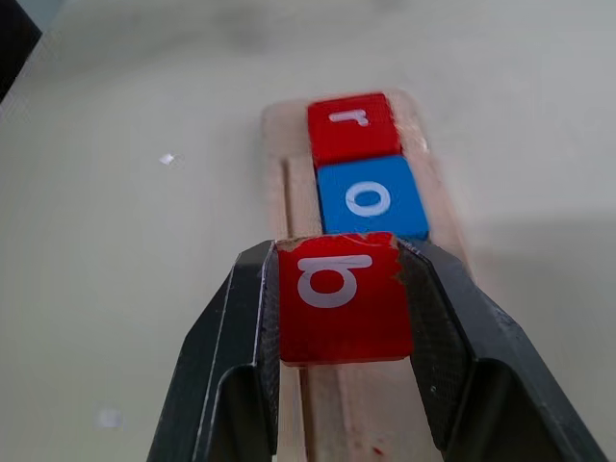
point <210, 157> distance to camera: 15.2cm
Euclidean point <279, 40>–point <301, 329>: 15.0cm
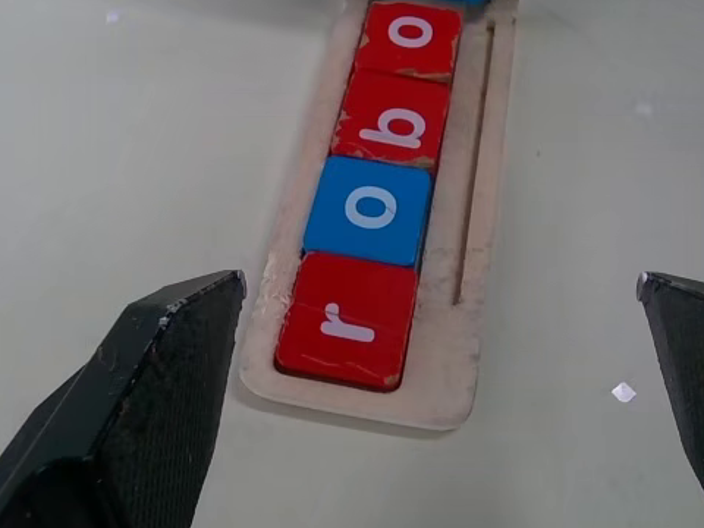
point <282, 395> distance to camera: 14.1cm
Euclidean point <408, 478>–point <360, 401>: 2.1cm
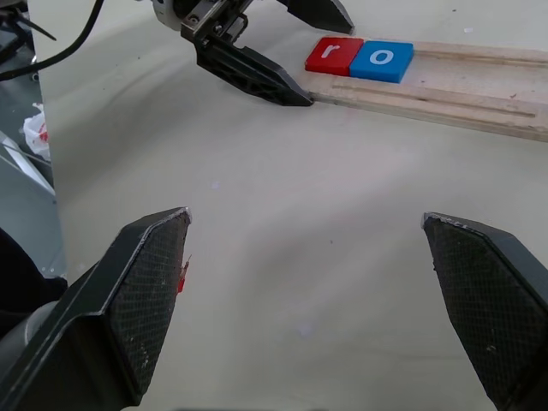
point <249, 99> distance to camera: 21.9cm
Euclidean point <162, 19>–point <249, 99>: 7.8cm
